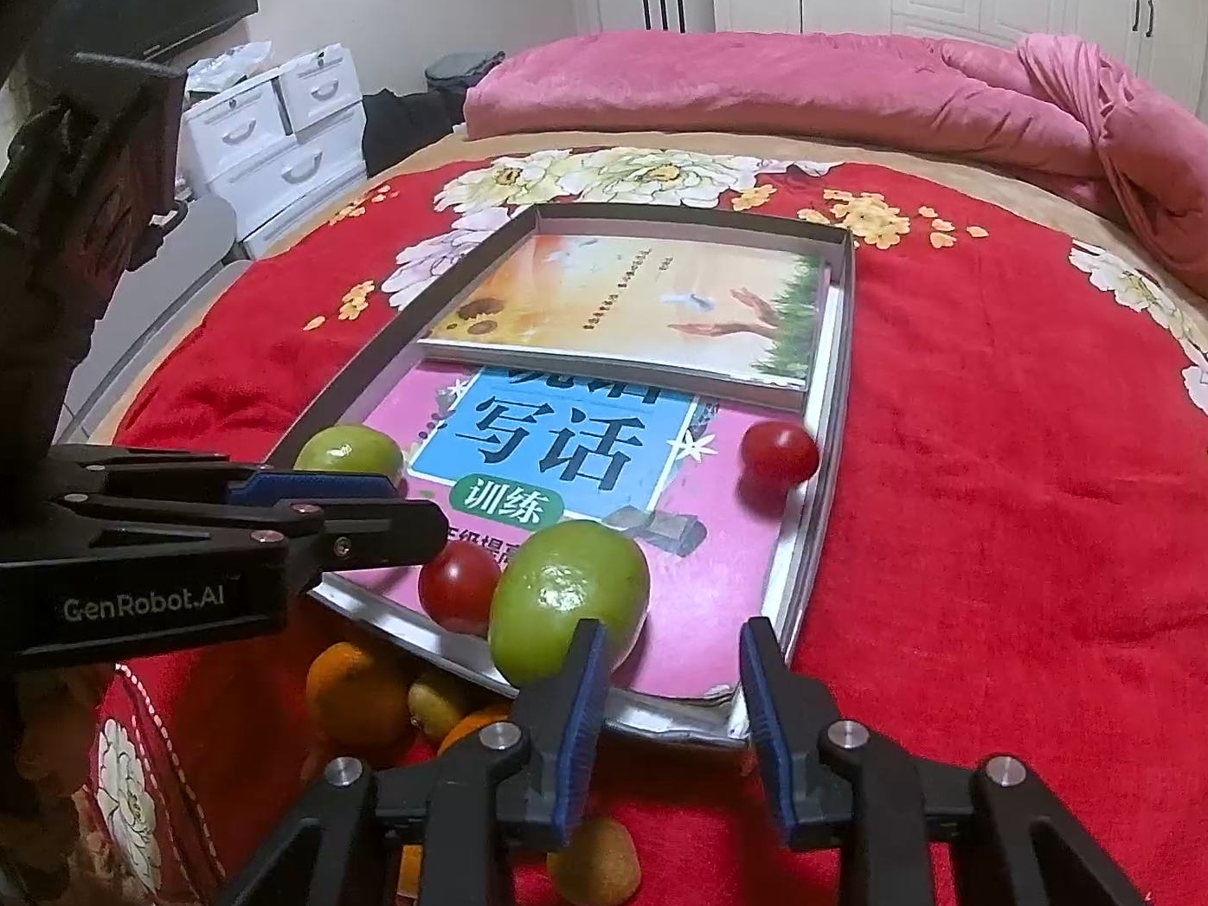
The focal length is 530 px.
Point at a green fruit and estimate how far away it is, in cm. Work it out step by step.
Position in the image: (576, 569)
Edge pixels: (490, 613), (649, 583)
Apparent size = √((649 - 490)² + (613 - 583)²) = 162 px
Physical size ≈ 4.6 cm
Distance from the camera = focal length × physical size / apparent size = 530 × 4.6 / 162 = 15.0 cm
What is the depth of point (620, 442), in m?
0.22
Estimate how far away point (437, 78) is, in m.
1.50
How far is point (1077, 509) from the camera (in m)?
0.18
